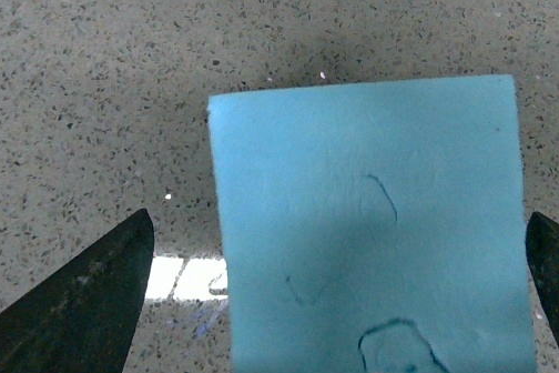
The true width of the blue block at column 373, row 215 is 6 centimeters.
